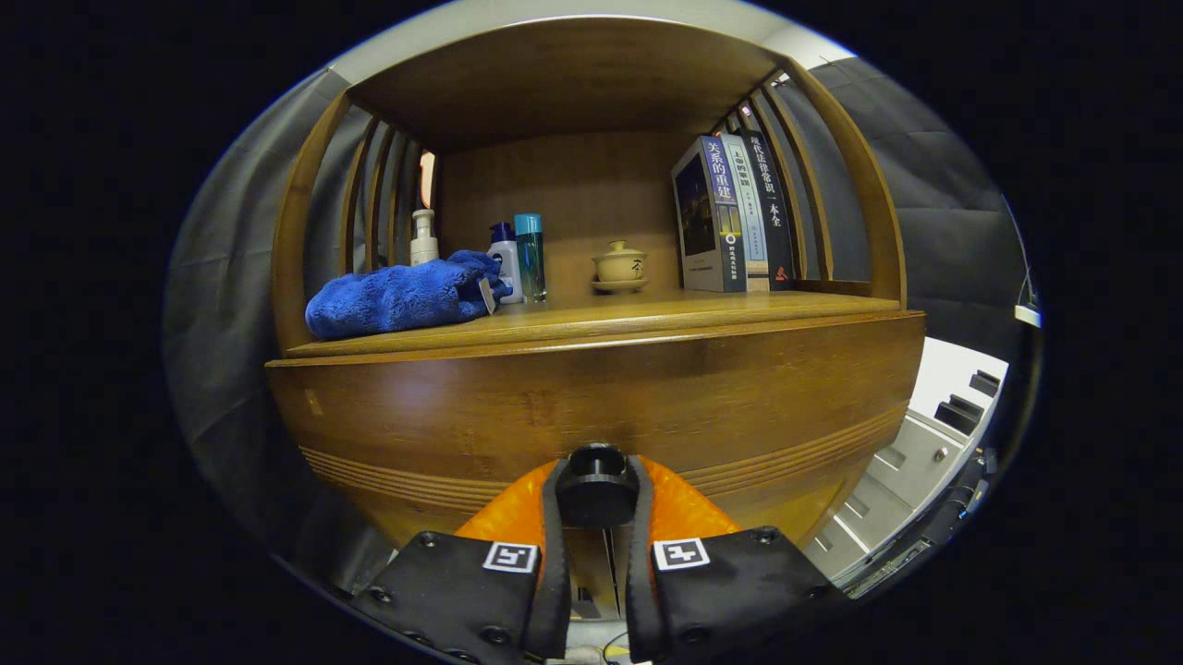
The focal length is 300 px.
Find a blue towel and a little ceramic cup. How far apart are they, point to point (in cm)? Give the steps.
Blue towel: pixel (396, 298), depth ≈ 20.4 cm
Little ceramic cup: pixel (622, 264), depth ≈ 44.1 cm
Difference across the image ≈ 22.2 cm
Depth difference = 44.1 - 20.4 = 23.7 cm
Distance = sqrt(difference across the image^2 + depth difference^2) = sqrt(22.2^2 + 23.7^2) = 32.5 cm
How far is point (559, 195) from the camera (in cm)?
50.8
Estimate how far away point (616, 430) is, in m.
0.159
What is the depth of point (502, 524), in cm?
8.1
